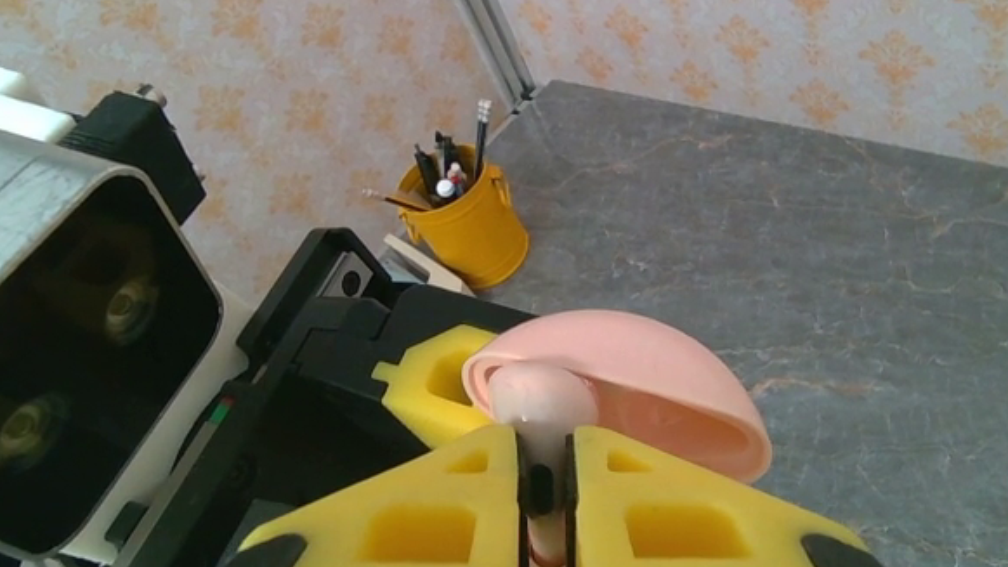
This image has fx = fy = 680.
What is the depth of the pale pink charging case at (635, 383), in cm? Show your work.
Actual span ≈ 4.2 cm
Edge pixels: (486, 345), (758, 416)
Span in pixels = sqrt((758 - 486)^2 + (416 - 345)^2) = 281 px
Depth = focal length * actual span / span in pixels = 680 * 4.2 / 281 = 10.2 cm
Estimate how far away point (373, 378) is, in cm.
12.3
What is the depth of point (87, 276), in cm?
8.3
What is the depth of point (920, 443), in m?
0.45
